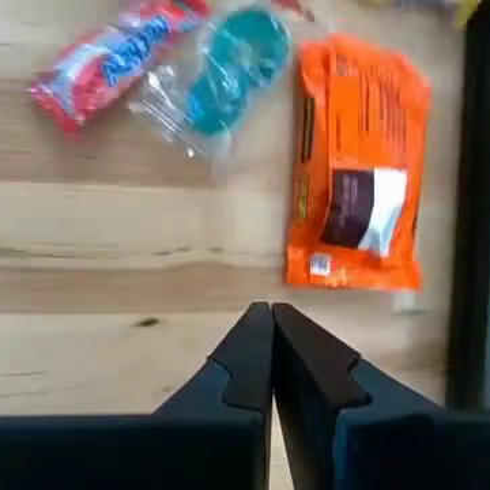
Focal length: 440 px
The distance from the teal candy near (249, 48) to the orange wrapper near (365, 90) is 4.3 centimetres.
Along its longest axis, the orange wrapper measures 8.7 centimetres.
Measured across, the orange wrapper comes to 4.8 centimetres.
